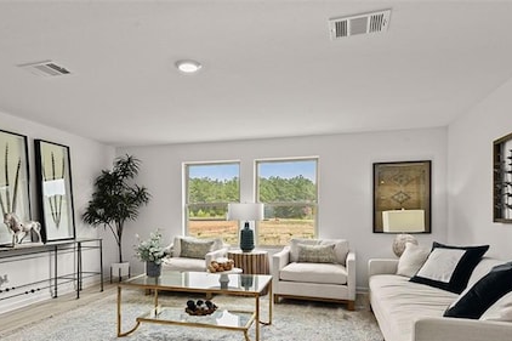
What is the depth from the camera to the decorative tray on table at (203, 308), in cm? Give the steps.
Opposite edges: (185, 307), (218, 307)
Actual span across the line of sight ~ 29.6 cm
Apparent span = 218 - 185 = 33 px
Focal length ~ 380 px
Depth = focal length * actual span / apparent span = 380 * 29.6 / 33 = 340.8 cm
